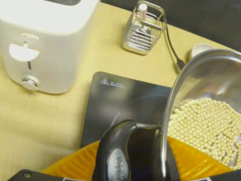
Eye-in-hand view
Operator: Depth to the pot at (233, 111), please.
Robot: 24.4 centimetres
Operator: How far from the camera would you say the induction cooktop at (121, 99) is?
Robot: 28.3 centimetres
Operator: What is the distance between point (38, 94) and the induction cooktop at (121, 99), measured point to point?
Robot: 14.7 centimetres
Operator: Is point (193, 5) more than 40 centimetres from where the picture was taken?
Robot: yep
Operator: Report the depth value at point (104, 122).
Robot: 25.4 centimetres
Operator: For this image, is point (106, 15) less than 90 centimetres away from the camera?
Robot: yep
